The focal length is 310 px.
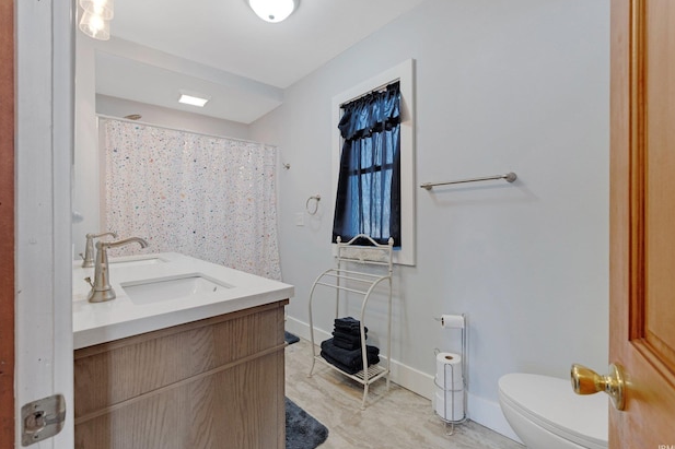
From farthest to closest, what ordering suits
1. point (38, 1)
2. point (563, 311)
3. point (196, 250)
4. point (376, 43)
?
point (196, 250), point (376, 43), point (563, 311), point (38, 1)

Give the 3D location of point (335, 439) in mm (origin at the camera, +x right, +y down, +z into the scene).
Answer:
(-11, 1068, 1523)

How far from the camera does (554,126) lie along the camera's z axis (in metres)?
1.40

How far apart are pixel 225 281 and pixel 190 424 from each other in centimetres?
50

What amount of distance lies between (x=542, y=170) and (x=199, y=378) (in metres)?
1.62

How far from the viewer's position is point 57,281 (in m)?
0.40

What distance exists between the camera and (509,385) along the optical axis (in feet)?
4.08

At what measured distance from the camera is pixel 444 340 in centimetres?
180

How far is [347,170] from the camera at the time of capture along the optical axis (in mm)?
2338

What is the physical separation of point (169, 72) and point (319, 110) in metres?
1.27

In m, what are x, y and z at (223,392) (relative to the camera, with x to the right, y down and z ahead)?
(-0.34, 0.50, 0.91)

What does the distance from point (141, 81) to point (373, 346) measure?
2.91 meters

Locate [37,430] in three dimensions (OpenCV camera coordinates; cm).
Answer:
(-38, 26, 38)

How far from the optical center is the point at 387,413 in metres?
1.73

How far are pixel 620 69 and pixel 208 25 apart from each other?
2.39 metres

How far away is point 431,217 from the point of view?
186cm

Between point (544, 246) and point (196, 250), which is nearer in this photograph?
point (544, 246)

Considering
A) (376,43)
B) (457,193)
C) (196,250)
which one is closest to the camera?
(457,193)

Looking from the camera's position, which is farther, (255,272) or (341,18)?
(255,272)

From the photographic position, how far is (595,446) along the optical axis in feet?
3.04

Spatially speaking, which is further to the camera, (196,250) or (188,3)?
(196,250)

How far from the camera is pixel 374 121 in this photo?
2118mm

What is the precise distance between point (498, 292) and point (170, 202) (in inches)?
97.1
